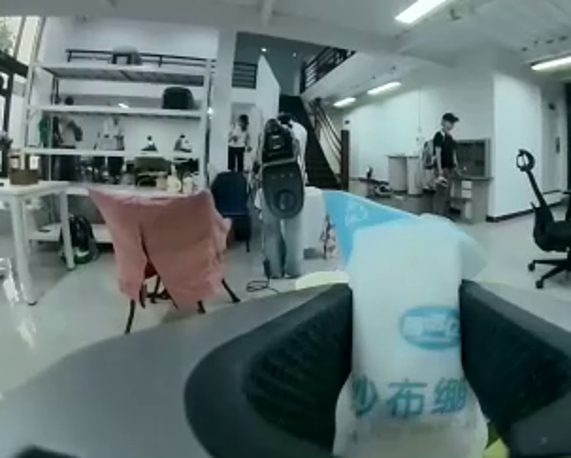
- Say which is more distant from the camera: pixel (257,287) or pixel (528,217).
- pixel (528,217)
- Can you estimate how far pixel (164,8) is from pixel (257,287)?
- 3.50 metres
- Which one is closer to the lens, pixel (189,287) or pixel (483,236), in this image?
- pixel (189,287)
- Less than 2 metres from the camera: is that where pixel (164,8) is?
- no
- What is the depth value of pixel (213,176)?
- 3.85 metres
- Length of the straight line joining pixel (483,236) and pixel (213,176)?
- 3.61 metres
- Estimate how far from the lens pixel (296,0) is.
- 3.01 metres
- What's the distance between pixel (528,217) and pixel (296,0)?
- 4.95 metres
